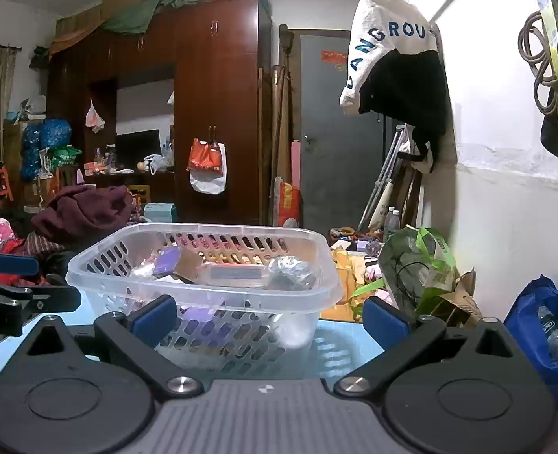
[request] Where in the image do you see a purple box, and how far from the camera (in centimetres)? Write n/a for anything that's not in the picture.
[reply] <168, 263>, 34 cm
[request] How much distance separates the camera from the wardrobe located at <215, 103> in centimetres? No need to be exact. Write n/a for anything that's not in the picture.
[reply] about 228 cm
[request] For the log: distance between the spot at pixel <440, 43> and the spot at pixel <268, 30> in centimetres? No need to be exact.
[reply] about 193 cm
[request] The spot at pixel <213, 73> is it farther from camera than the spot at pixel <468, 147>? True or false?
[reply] true
